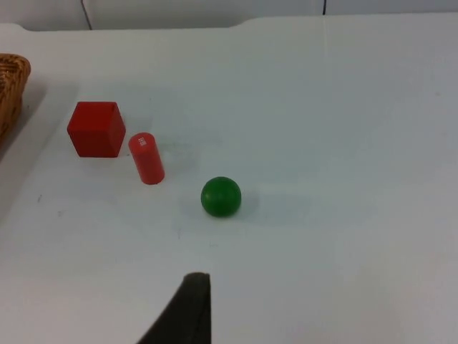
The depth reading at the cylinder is 18.8 inches.
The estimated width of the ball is 1.7 inches.
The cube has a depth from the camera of 19.9 inches.
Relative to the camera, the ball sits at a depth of 17.8 inches.
